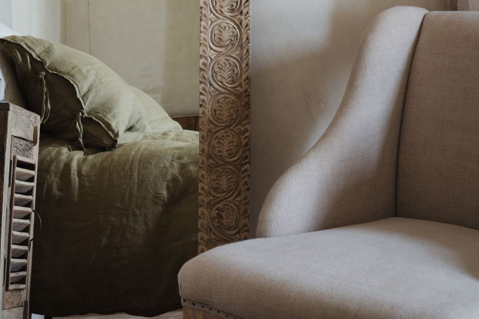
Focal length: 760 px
The green linen pillow at [81, 93] and the armchair armrest at [353, 141]: distance?
Answer:
2.7 feet
Tell me the distance from the viewpoint to the armchair armrest at [353, 141].
Answer:
5.8 feet
Depth of the green linen pillow at [81, 93] from the viewer?
Answer:
7.1 feet
